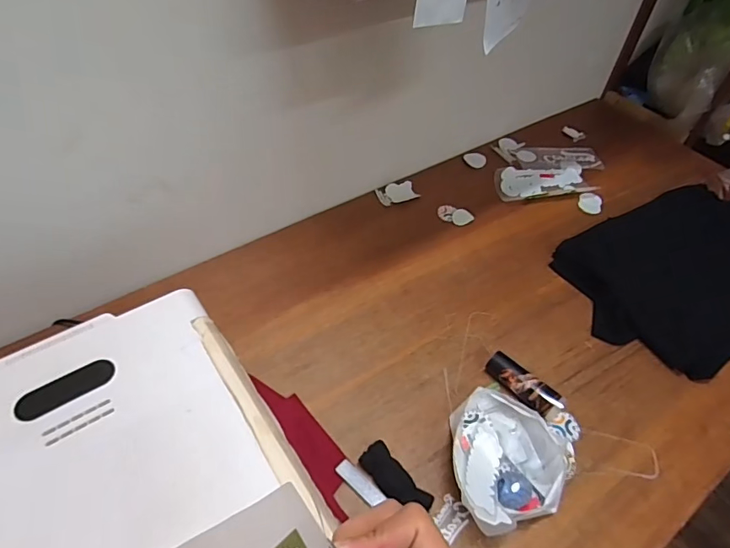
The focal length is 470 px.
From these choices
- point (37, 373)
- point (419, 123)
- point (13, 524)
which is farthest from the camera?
point (419, 123)

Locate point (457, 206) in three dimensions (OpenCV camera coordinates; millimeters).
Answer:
(232, -171, 1186)

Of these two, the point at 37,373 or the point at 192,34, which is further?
the point at 192,34

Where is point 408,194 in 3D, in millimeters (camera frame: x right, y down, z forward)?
(111, -203, 1203)

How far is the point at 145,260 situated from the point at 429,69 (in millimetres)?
816

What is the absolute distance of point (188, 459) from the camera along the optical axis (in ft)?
1.929

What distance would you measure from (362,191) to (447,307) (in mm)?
432

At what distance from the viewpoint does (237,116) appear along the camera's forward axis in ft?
3.257

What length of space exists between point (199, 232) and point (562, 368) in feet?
2.681

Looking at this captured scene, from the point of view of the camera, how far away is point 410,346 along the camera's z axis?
91.4 cm

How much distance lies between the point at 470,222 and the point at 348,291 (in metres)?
0.365

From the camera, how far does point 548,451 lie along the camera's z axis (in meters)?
0.764

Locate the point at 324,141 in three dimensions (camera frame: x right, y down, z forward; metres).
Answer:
(-0.096, -0.318, 1.131)

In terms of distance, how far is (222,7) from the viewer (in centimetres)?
86.4

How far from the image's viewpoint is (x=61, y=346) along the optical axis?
67.2 cm

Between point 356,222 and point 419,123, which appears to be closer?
point 356,222

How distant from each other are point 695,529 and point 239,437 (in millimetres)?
1557

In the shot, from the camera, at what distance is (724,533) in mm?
1454

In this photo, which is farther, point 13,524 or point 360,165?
point 360,165

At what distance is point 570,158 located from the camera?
1340 mm

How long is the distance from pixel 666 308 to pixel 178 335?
3.024 feet

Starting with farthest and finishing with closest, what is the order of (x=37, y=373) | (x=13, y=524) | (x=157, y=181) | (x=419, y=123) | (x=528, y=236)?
(x=419, y=123)
(x=528, y=236)
(x=157, y=181)
(x=37, y=373)
(x=13, y=524)

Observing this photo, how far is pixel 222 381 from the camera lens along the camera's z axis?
25.79 inches
